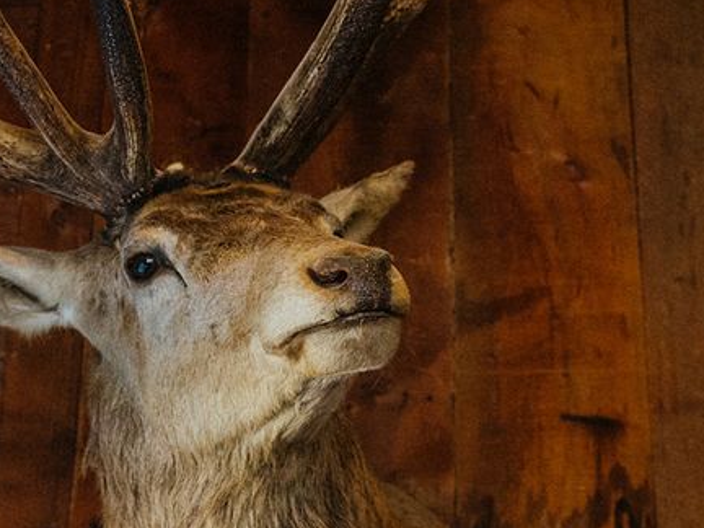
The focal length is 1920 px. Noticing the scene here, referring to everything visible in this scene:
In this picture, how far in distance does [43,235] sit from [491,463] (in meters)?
1.02

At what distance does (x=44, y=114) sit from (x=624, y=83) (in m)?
1.43

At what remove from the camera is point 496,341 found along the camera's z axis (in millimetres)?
3729

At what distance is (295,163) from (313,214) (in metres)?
0.23

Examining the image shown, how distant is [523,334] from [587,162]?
0.41 meters

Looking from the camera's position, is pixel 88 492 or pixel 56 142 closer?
pixel 56 142

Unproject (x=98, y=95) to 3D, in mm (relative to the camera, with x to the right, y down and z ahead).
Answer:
(-536, -357, 4033)

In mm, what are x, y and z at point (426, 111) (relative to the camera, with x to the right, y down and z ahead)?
(152, -315, 3985)

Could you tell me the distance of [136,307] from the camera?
301cm

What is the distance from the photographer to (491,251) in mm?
3821

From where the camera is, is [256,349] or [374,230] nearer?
[256,349]

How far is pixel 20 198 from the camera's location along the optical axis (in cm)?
393

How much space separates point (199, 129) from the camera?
13.0 ft

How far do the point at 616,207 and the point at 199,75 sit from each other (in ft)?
3.00

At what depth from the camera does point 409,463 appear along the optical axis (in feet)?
11.9

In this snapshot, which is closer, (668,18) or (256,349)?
(256,349)

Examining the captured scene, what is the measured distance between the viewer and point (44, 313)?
3.23m

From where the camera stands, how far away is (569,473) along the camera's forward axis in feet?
11.8

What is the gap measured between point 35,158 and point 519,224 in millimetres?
1149

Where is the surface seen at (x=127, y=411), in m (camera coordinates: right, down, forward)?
(-0.36, 0.24, 3.06)

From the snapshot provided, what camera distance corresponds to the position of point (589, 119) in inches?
156
